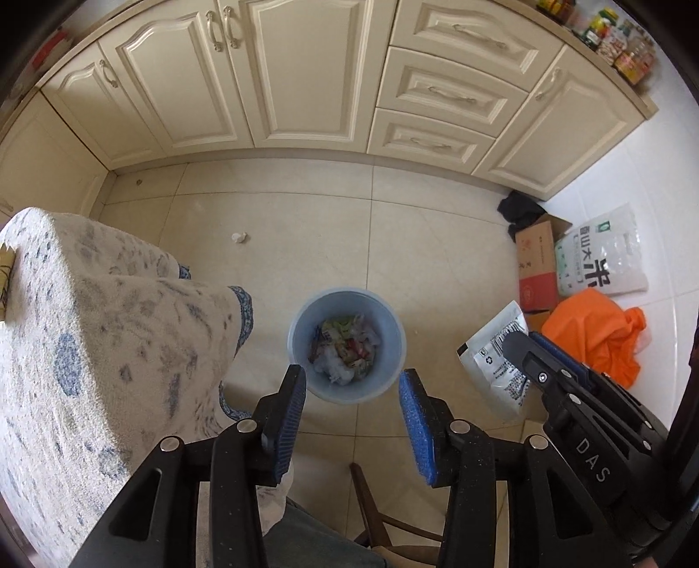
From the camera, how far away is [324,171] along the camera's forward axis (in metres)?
0.90

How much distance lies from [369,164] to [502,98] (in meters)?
0.55

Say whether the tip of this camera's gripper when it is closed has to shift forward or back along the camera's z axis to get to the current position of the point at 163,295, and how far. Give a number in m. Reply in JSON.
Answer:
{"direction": "forward", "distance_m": 0.052}

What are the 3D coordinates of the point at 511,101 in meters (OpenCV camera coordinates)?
(0.445, -0.564, 0.483)

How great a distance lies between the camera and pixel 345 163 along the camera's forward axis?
0.92 metres

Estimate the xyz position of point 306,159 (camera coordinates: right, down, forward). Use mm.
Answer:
(-163, -550, 907)

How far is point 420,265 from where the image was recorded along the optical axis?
2.844 ft

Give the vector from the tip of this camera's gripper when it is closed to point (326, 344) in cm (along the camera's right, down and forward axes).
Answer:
(-6.5, 7.3, 60.8)

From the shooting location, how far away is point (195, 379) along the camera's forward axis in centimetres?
19.4

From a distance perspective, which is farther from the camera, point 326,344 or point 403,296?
point 403,296

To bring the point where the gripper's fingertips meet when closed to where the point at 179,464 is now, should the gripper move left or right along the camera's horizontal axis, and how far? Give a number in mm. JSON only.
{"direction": "left", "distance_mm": 49}

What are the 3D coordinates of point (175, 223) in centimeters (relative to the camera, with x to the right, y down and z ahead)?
(-64.9, -30.7, 82.7)

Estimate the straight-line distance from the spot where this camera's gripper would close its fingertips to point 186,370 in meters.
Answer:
0.14

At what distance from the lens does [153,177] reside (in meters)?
0.85

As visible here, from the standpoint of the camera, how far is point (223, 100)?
575 millimetres

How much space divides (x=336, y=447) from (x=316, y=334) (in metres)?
0.35

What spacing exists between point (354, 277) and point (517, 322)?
700mm

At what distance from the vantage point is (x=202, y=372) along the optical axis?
8.22 inches

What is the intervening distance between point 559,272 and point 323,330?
78.0 cm

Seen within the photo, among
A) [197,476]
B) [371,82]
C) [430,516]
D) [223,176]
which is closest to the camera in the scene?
[197,476]

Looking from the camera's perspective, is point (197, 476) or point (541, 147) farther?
point (541, 147)

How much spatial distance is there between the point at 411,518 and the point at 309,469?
0.41 metres

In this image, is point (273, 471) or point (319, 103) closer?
point (273, 471)

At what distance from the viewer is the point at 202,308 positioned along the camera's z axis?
22.7 cm

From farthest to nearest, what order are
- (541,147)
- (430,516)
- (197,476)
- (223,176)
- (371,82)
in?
(223,176), (430,516), (541,147), (371,82), (197,476)

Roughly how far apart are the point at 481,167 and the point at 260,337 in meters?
0.96

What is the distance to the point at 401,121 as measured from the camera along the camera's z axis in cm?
66.8
